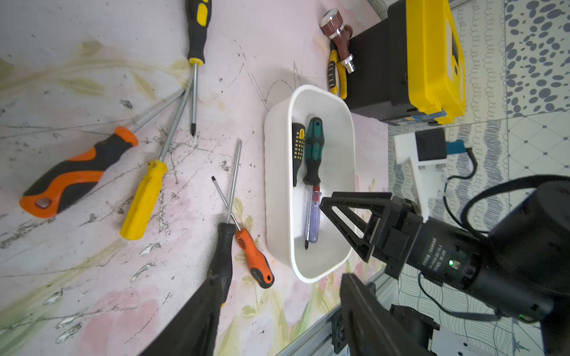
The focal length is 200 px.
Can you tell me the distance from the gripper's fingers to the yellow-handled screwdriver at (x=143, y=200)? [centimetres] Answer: 14.9cm
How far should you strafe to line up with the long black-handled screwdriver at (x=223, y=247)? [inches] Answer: 2.6in to the left
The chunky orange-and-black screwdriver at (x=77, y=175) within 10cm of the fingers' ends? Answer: No
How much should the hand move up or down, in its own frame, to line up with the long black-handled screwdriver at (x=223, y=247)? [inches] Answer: 3.4in down
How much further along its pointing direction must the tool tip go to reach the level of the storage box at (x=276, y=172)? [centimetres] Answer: 17.0cm
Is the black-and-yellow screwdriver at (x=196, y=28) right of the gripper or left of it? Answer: Left
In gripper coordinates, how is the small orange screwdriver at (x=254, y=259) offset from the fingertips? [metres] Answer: 0.034m to the left, 0.121m down and 0.120m forward
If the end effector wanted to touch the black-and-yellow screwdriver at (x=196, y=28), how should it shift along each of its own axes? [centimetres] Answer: 8.9cm to the left, 12.1cm up and 18.9cm forward
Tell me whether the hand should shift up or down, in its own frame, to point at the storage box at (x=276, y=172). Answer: Down
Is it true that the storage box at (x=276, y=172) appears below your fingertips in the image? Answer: No
